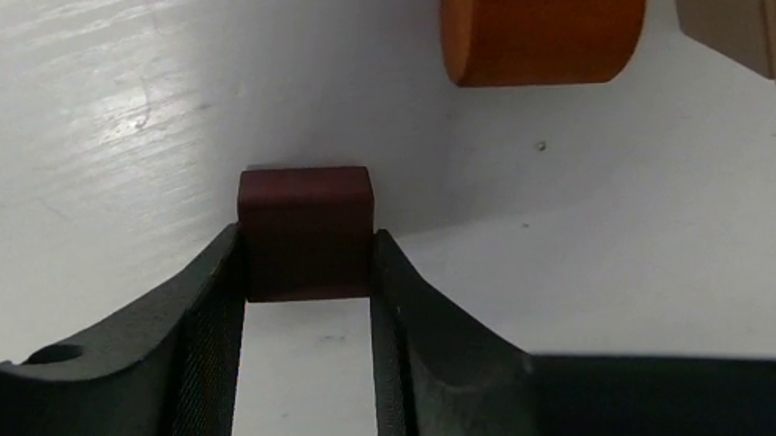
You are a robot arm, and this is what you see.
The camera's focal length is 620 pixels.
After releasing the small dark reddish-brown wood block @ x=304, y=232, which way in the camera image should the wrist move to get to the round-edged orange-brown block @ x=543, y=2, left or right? right
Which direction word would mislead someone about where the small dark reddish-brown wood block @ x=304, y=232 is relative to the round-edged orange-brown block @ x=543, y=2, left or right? right
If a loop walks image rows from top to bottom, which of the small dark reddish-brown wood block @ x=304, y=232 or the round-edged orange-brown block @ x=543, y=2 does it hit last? the small dark reddish-brown wood block
